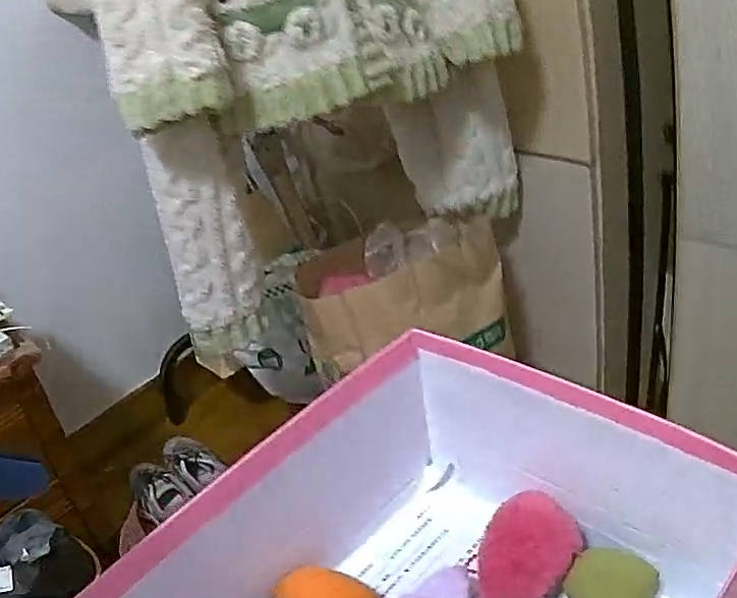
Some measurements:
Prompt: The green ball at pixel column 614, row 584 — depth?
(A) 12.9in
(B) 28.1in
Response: (A)

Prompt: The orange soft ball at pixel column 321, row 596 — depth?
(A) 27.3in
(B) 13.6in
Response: (B)

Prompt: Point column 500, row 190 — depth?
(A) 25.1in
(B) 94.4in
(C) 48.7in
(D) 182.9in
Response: (C)

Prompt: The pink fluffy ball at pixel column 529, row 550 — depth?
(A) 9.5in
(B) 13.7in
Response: (B)

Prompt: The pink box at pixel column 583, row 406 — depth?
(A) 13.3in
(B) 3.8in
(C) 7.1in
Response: (A)

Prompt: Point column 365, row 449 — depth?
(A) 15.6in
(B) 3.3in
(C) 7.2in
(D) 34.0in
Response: (A)

